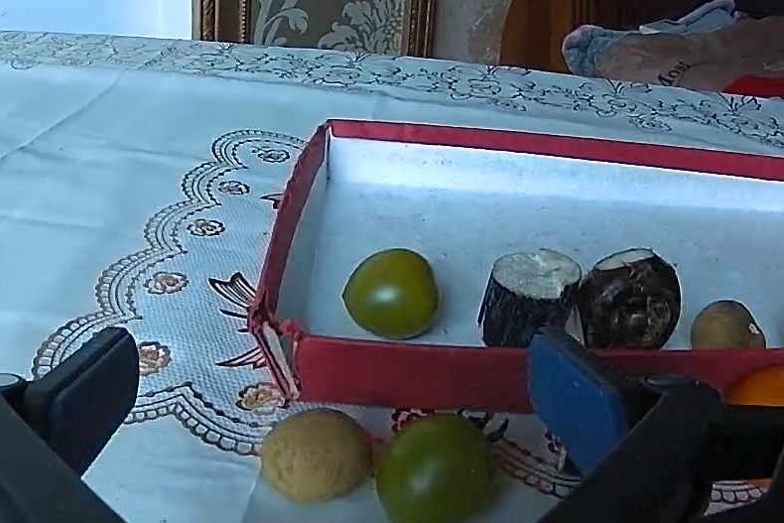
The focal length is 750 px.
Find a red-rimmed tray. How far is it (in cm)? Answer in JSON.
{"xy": [401, 371], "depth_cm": 22.5}
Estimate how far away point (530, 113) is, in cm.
55.7
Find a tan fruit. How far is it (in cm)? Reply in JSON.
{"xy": [315, 455], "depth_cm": 19.2}
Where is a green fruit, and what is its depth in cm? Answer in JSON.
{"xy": [390, 291], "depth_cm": 26.3}
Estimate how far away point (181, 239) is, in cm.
34.0
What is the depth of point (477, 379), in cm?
22.6
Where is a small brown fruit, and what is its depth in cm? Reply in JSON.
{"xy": [723, 326], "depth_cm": 24.8}
